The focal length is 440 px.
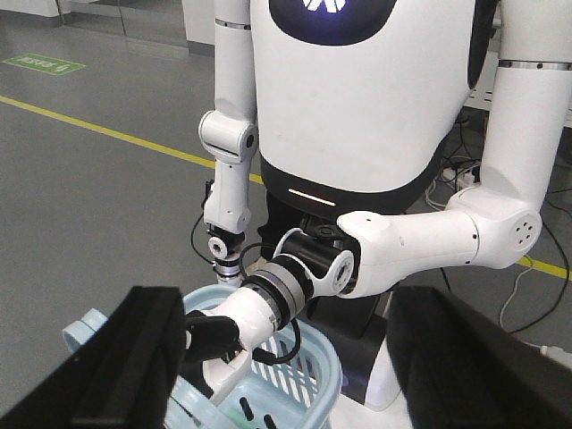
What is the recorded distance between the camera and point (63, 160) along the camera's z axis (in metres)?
2.426

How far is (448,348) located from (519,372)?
15mm

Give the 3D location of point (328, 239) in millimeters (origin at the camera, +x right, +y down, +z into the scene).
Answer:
(46, 41, 471)

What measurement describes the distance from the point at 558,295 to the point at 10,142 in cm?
287.7

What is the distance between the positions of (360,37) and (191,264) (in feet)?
4.523

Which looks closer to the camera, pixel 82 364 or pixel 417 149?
pixel 82 364

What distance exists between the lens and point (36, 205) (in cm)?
207.3

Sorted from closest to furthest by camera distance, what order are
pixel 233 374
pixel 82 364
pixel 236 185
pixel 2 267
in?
pixel 82 364 → pixel 233 374 → pixel 236 185 → pixel 2 267

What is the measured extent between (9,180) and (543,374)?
263.3 centimetres

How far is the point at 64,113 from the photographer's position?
296.9 centimetres

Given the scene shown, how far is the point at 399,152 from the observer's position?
56.0 centimetres

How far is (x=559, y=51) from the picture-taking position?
0.474 metres

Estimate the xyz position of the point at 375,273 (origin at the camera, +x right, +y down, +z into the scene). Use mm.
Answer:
(100, 80, 486)

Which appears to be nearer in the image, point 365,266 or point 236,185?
point 365,266

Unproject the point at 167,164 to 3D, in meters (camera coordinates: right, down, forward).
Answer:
(-0.634, -0.198, 2.377)

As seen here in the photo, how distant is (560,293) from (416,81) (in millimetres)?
1445

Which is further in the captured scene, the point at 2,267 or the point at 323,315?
the point at 2,267

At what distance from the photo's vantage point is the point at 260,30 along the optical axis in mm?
579

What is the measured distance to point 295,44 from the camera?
0.538 m

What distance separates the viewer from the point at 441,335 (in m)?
0.092

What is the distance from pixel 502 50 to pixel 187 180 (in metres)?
1.876

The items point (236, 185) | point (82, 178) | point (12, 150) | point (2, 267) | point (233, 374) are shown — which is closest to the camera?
point (233, 374)

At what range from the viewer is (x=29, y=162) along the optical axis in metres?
2.414
